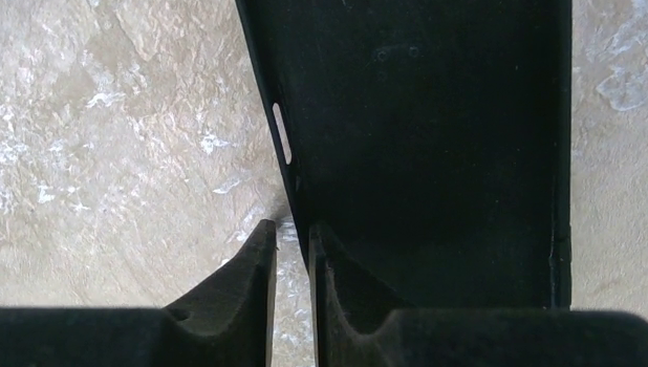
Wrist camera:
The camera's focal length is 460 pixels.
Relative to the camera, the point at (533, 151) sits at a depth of 143 millimeters.
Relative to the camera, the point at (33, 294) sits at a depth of 167 millimeters.
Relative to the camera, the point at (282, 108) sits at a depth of 136 millimeters.
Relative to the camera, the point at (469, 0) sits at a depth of 125 millimeters.
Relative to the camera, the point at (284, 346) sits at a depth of 179 millimeters.
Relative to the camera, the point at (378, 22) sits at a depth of 126 millimeters.
